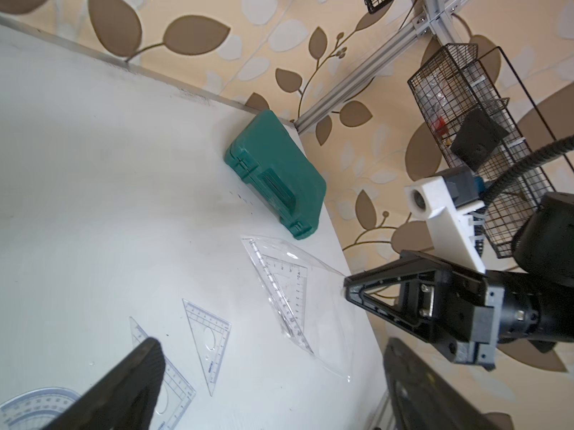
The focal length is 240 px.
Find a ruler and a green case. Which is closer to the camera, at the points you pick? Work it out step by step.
Ruler: pixel (211, 329), depth: about 33.0 cm
Green case: pixel (263, 156), depth: about 47.3 cm
Depths: 33.0 < 47.3
Answer: ruler
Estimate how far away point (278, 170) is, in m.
0.49
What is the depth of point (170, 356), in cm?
28.5
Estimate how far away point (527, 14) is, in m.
0.47
